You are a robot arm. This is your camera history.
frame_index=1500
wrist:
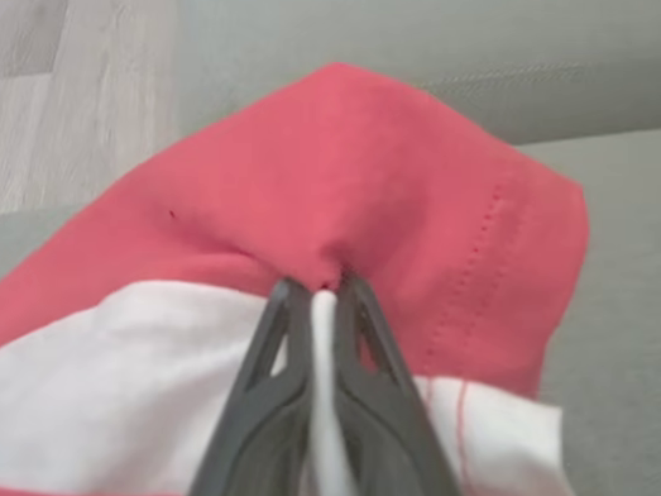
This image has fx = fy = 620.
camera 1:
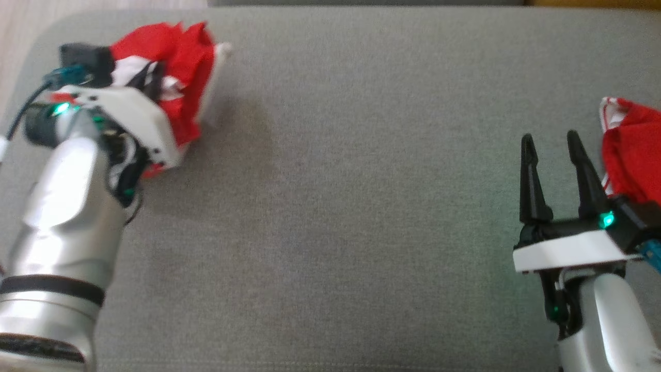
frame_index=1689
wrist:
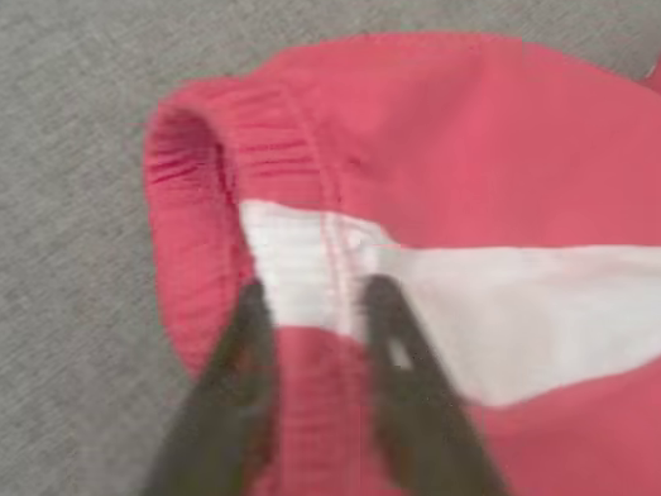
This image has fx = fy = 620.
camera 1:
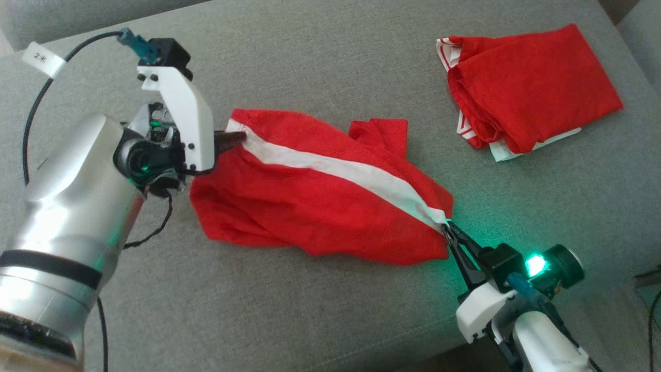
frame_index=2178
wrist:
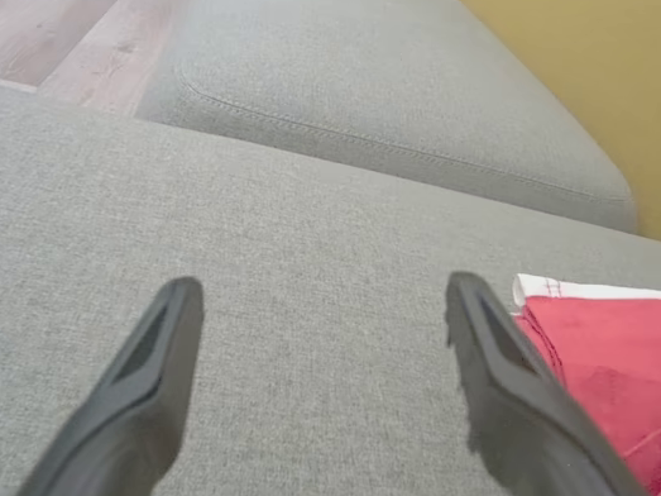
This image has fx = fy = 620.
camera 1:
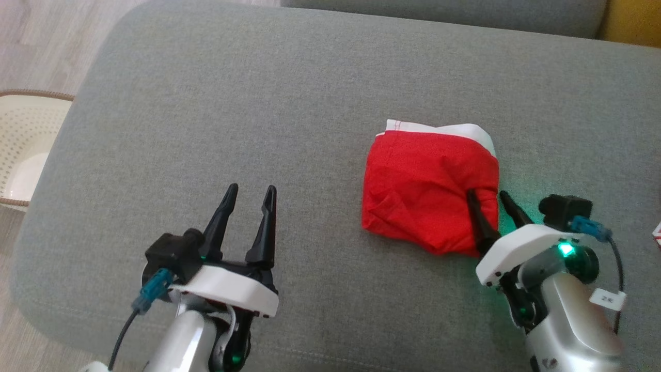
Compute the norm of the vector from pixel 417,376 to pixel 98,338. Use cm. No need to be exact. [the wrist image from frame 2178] 13 centimeters
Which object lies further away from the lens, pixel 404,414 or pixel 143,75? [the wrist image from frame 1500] pixel 143,75
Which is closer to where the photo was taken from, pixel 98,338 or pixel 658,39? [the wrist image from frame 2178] pixel 98,338
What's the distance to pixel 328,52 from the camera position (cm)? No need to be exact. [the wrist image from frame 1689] 13 centimeters
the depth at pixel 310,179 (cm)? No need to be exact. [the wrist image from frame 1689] 11 centimeters
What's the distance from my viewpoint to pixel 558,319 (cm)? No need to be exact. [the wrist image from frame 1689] 13 centimeters
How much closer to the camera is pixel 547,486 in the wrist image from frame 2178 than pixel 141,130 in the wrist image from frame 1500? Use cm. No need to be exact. 90 centimeters
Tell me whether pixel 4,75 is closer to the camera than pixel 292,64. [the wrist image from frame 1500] no
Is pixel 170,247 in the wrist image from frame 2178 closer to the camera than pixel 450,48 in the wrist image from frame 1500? yes
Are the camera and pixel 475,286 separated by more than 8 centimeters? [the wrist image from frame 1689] yes
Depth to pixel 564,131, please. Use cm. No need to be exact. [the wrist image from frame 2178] 74 centimeters
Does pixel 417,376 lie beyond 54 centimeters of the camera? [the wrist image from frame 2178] no
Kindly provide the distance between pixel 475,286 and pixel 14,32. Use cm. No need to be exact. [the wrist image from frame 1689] 11 centimeters
